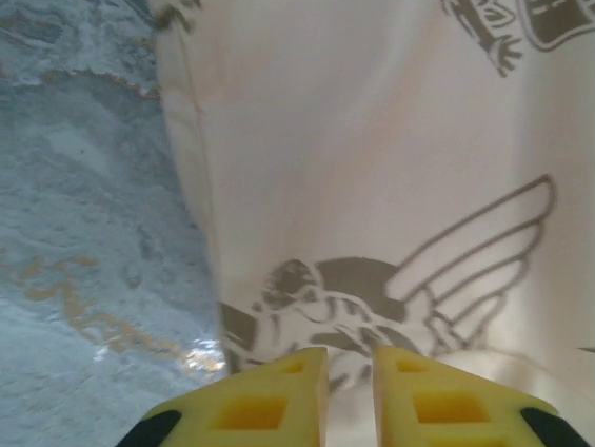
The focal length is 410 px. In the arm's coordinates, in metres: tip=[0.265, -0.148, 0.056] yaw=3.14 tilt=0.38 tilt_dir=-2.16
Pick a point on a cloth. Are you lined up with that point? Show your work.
Cloth: at (422, 147)
Where the gripper would land: (323, 314)
Error right in the picture ≈ 0.030 m
Error up in the picture ≈ 0.050 m
Picture right, in the arm's axes = (cos(yaw), sin(yaw)) = (cos(3.14), sin(3.14)) = (-1.000, 0.002)
Picture up, in the arm's axes = (-sin(yaw), cos(yaw)) = (-0.002, -1.000)
Move = error right × picture right + error up × picture up = 0.030 × (-1.000, 0.002) + 0.050 × (-0.002, -1.000) = (-0.030, -0.050) m
New position = tip + move = (0.265, -0.148) + (-0.030, -0.050) = (0.235, -0.198) m
Distance to move = √((-0.030)² + (-0.050)²) = 0.058 m
Lined up (within 0.02 m)? 0.058 ≥ 0.02, so no
